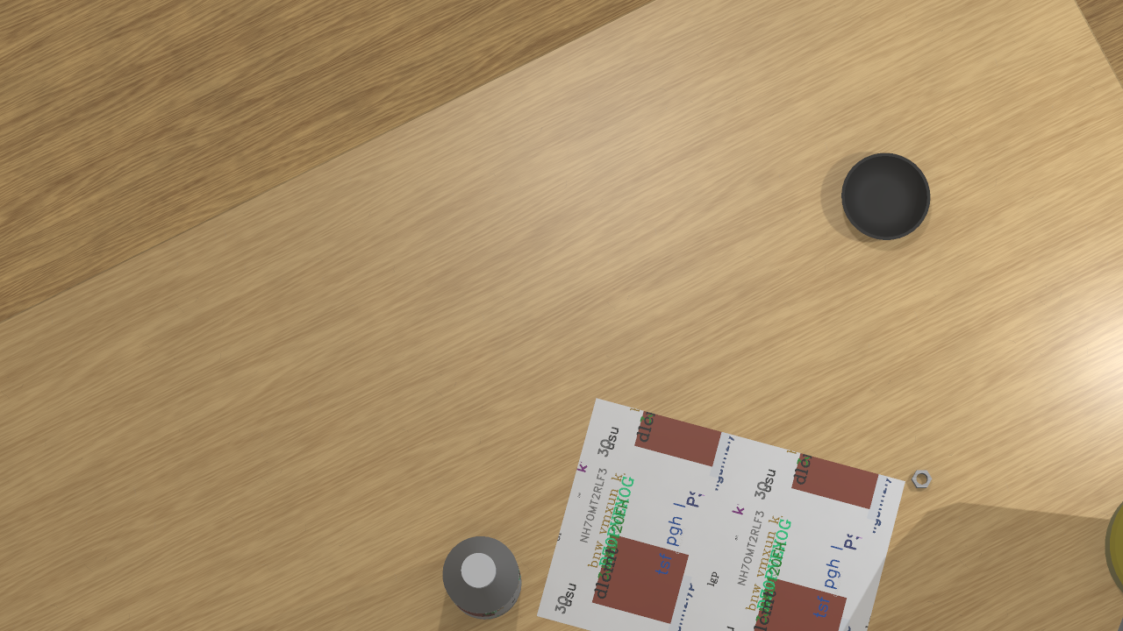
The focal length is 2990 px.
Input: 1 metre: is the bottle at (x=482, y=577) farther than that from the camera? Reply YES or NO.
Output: YES.
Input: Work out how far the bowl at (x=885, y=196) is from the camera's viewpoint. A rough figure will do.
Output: Approximately 2.8 metres.
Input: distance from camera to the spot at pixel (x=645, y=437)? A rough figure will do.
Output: Approximately 2.8 metres.
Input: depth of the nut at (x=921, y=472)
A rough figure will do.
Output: Approximately 2.8 metres.
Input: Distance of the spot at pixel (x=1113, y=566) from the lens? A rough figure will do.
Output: Approximately 2.7 metres.
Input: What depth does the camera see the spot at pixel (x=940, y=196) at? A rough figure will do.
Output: Approximately 2.8 metres.
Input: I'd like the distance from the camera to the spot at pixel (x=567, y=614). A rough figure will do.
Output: Approximately 2.8 metres.
